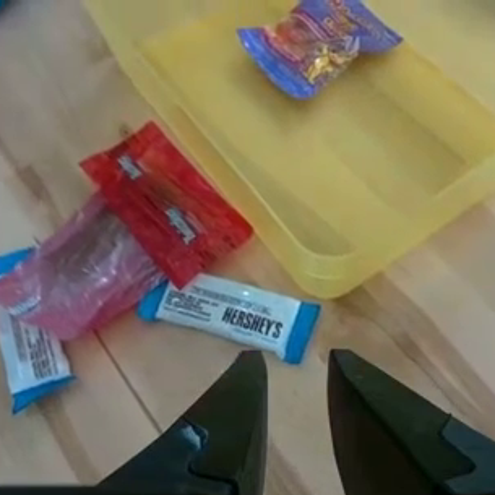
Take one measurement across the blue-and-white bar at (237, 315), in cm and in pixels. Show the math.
Real size ≈ 8.3 cm
Endpoints: (161, 295), (313, 335)
Size in pixels = √((313 - 161)² + (335 - 295)²) = 157 px
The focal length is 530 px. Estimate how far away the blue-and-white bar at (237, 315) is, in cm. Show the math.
Depth = focal length × real size / size in pixels = 530 × 8.3 / 157 = 28.0 cm
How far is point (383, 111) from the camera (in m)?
0.332
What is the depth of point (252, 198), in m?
0.268
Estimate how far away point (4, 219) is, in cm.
31.8
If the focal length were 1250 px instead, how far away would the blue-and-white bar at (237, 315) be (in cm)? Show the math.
Depth = focal length × real size / size in pixels = 1250 × 8.3 / 157 = 66.1 cm
